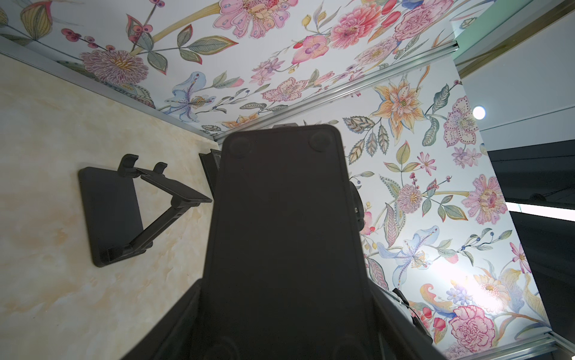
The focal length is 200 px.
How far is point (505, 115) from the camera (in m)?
1.666
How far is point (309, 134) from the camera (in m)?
0.093
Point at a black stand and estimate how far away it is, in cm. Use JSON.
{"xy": [120, 239], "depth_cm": 26.1}
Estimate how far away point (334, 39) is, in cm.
47.0
